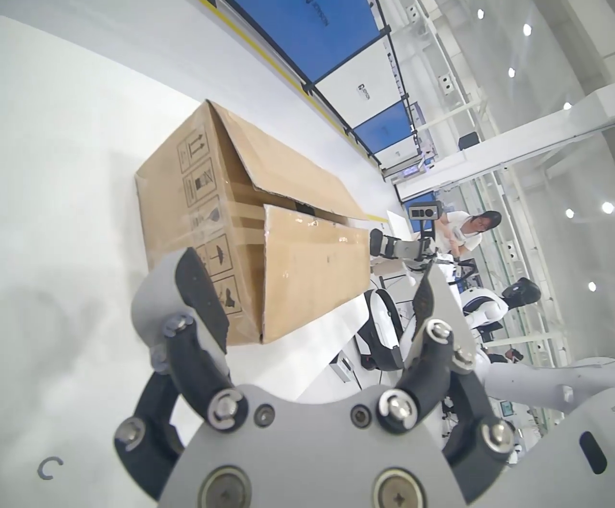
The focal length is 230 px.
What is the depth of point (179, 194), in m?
0.24
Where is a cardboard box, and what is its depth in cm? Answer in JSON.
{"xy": [308, 260], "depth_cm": 26.0}
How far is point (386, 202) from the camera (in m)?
4.98
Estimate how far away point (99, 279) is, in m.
0.24
